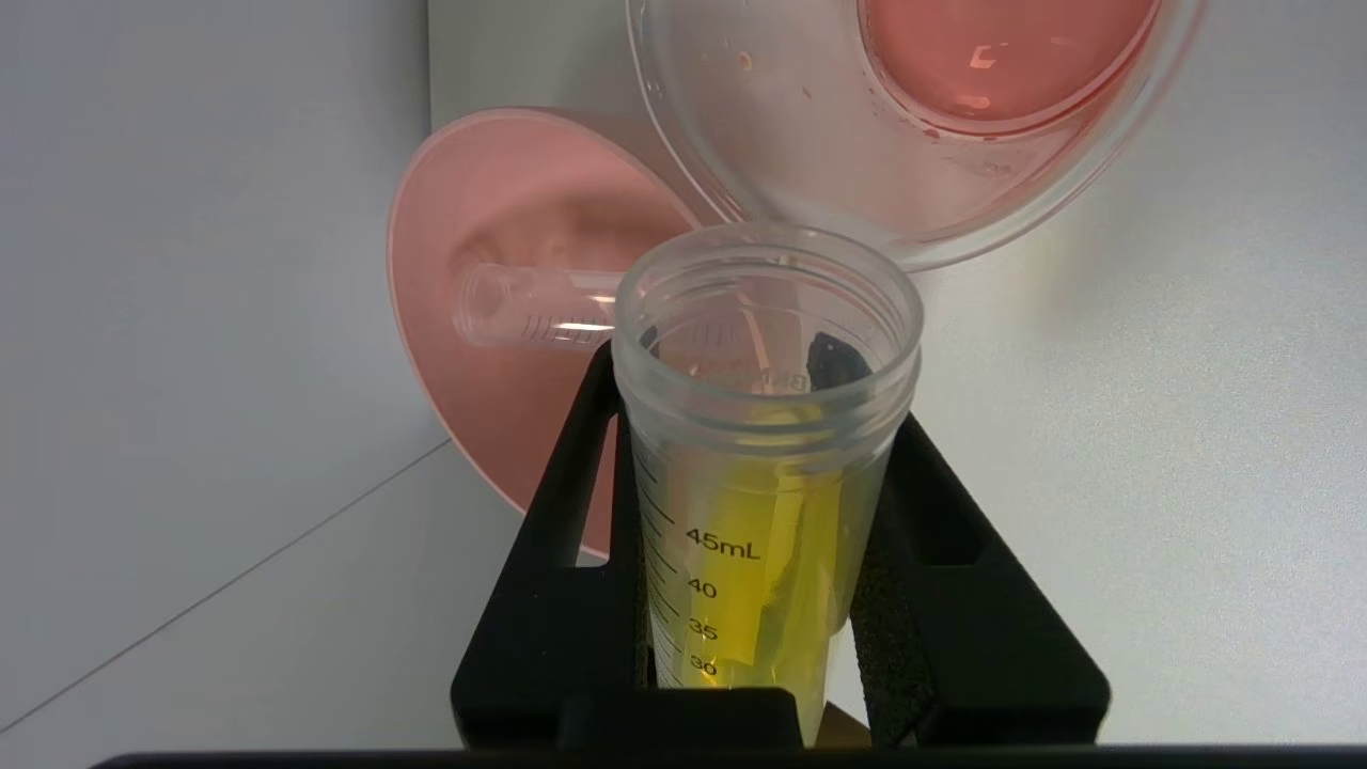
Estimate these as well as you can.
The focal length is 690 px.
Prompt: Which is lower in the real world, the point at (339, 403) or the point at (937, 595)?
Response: The point at (339, 403)

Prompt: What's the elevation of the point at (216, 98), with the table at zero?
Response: 0.089m

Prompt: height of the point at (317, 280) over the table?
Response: 0.063m

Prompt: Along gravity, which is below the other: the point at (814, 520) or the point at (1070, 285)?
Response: The point at (1070, 285)

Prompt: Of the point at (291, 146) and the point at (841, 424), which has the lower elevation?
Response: The point at (291, 146)

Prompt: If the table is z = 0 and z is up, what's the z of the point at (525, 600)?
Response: 0.179m

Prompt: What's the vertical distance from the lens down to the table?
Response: 0.213m

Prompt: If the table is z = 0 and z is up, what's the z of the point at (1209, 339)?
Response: 0.000m

